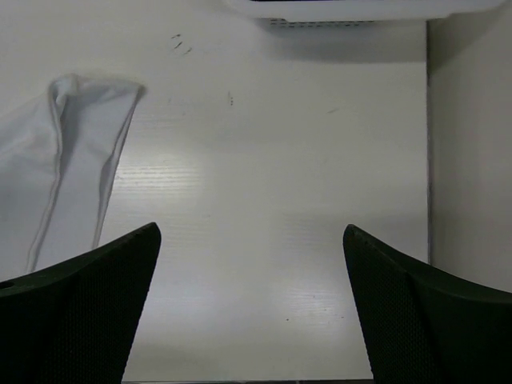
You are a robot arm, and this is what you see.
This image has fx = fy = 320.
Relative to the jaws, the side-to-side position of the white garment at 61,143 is 230 millimeters left.
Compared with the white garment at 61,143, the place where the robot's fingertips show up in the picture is lower.
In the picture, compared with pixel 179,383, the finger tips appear higher.
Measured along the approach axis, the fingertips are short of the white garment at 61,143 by 191 millimeters.
